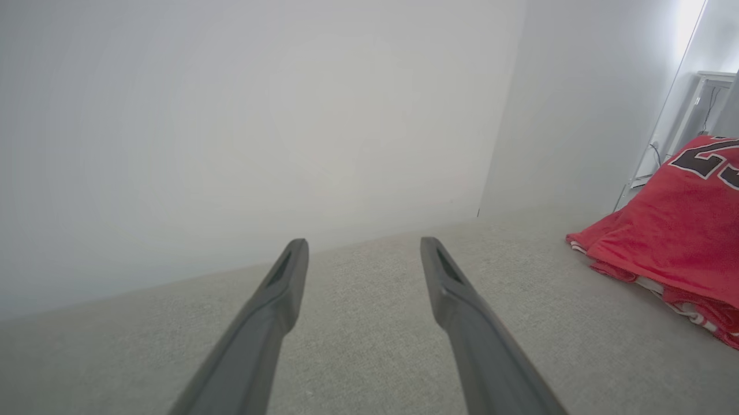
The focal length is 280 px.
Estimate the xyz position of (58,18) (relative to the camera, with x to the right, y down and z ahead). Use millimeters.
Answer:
(-318, -189, 272)

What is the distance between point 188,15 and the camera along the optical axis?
0.322 metres

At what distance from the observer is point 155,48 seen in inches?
12.79

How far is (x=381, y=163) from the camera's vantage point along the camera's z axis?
541 millimetres

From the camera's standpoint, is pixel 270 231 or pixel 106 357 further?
pixel 270 231

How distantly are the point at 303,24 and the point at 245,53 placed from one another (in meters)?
0.086

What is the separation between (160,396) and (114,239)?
0.309 metres

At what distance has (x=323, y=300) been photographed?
0.255 metres

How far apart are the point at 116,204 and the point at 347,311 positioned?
0.354m

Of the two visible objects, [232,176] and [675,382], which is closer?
[675,382]

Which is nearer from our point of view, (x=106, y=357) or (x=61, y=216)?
(x=106, y=357)

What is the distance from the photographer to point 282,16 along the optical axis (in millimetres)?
366

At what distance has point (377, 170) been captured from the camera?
54.3 centimetres

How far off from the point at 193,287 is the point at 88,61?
280 mm

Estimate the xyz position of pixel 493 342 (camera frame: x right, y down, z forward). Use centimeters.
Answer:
(2.9, 3.2, 6.5)

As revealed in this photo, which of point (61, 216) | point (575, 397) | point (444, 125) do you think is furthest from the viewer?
point (444, 125)

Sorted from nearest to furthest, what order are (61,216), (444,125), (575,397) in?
(575,397) → (61,216) → (444,125)

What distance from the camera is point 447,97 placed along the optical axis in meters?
0.550

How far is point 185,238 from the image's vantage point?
0.432 m

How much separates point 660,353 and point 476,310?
25.9 centimetres

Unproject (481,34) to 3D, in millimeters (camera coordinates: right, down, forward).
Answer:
(213, -311, 524)

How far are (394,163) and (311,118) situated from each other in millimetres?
185

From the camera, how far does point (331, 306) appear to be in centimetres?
24.8
